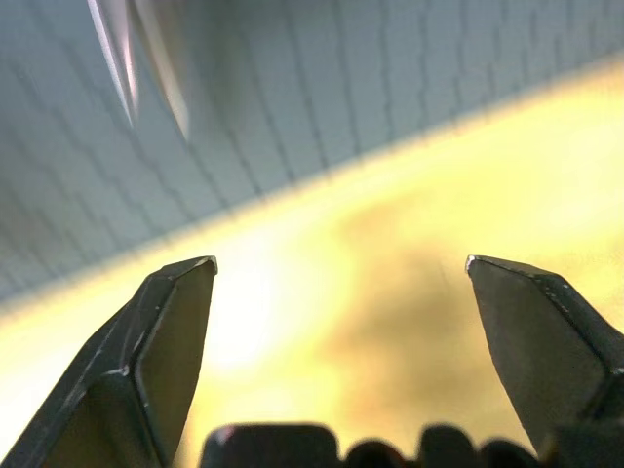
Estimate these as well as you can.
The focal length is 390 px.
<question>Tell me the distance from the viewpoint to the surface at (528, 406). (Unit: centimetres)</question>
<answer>around 7.9 centimetres</answer>
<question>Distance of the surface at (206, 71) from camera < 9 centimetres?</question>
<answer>no</answer>
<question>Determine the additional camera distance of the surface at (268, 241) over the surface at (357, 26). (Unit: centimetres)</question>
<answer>around 6.7 centimetres</answer>
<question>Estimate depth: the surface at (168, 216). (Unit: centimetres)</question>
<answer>around 25.5 centimetres</answer>
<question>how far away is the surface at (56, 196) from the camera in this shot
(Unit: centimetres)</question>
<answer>around 21.9 centimetres</answer>
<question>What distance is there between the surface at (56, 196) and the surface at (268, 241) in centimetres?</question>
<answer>around 12.9 centimetres</answer>
